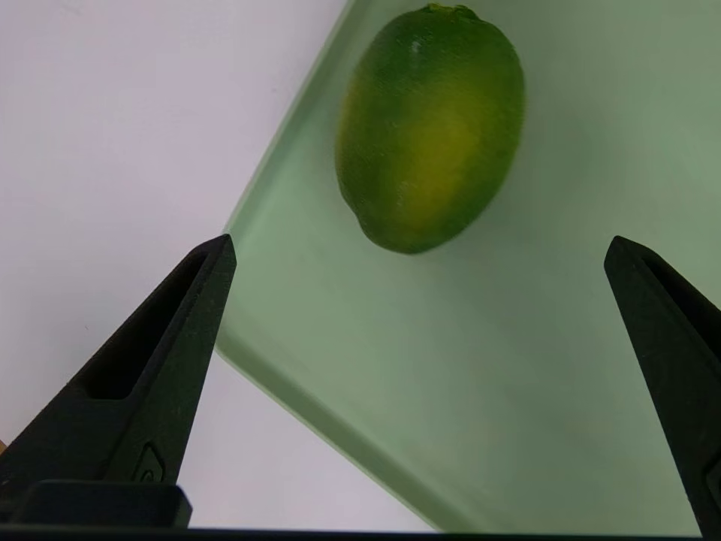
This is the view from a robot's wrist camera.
Question: What distance separates the spot at (481, 58) from the camera? Tell me briefly.
Answer: 15.2 cm or so.

Question: The lime at pixel (429, 128) and the spot at (496, 409): distance? Tell me briefly.
Answer: Somewhere around 13.1 cm.

Question: Is the lime at pixel (429, 128) nearer the camera than the spot at (496, 409) is?
Answer: yep

Question: For the spot at (658, 448) and the spot at (681, 362), which is farther from the camera? Tell me briefly.
Answer: The spot at (658, 448) is further away.

Question: Work out how far the spot at (336, 207) is from the camera's viewpoint. Tell me briefly.
Answer: 23.0 cm from the camera.

Question: Find the distance between the spot at (716, 40) and the camera. Tell me briefly.
Answer: 17.6 cm.

Question: please estimate depth for the spot at (495, 161)
Tell me briefly.
Answer: Roughly 16.2 cm from the viewpoint.

